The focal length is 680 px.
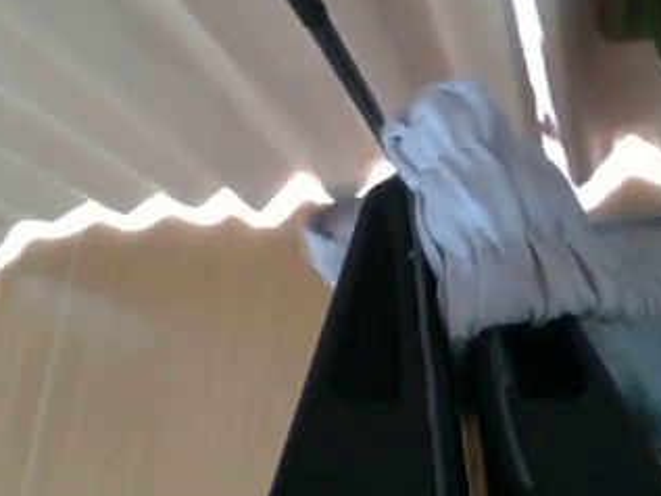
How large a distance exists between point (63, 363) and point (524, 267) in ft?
5.444

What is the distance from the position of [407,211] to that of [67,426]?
1.602m

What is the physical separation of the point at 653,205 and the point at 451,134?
1.181 metres

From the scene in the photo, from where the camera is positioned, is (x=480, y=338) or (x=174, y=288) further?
(x=174, y=288)

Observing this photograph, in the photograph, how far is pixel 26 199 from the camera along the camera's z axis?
1.556 m

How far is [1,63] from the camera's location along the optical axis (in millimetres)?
1025

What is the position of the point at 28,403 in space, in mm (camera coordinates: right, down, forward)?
(-682, 349, 1602)

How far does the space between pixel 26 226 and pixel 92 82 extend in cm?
80.5

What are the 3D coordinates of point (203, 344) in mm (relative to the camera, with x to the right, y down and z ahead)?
(-268, 201, 1472)

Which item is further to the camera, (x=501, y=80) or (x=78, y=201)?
(x=78, y=201)

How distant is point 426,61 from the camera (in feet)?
3.243

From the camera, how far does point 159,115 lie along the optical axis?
1.137 m

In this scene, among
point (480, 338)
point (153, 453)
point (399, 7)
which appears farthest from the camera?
point (153, 453)

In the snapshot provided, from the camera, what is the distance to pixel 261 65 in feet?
3.141

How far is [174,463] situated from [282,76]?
0.835 meters

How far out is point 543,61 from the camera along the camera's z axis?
34.87 inches

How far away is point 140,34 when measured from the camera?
985 millimetres

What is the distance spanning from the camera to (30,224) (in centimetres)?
169.9

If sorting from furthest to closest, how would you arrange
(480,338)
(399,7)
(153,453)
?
(153,453)
(399,7)
(480,338)

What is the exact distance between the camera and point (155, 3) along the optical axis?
873 mm

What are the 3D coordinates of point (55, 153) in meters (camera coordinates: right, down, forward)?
(-0.515, -0.181, 1.309)

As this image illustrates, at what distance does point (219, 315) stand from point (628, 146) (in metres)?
0.881
